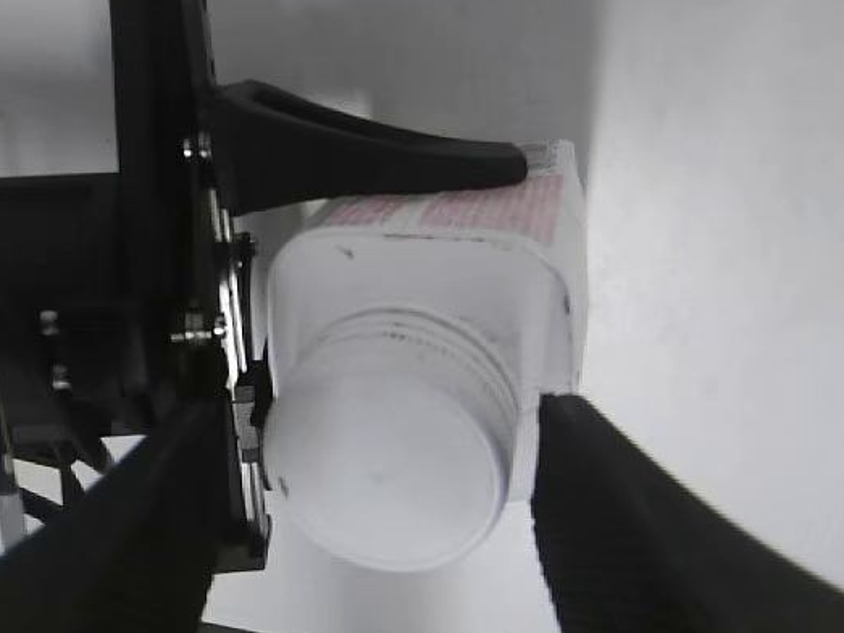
Input: Find the true width of the bottle at (x=426, y=315). Answer in meters. Answer in a sentence.
Output: The bottle at (x=426, y=315) is roughly 0.060 m across.
